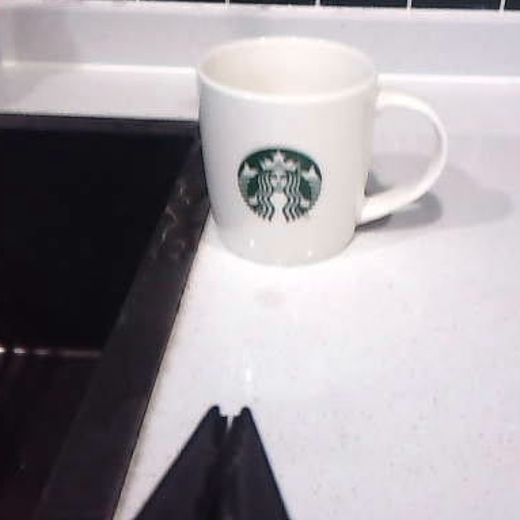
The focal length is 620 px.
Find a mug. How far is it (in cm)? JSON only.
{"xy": [289, 148], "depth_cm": 26.5}
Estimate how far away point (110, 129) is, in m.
0.427
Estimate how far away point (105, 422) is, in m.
0.222
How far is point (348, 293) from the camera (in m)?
0.292
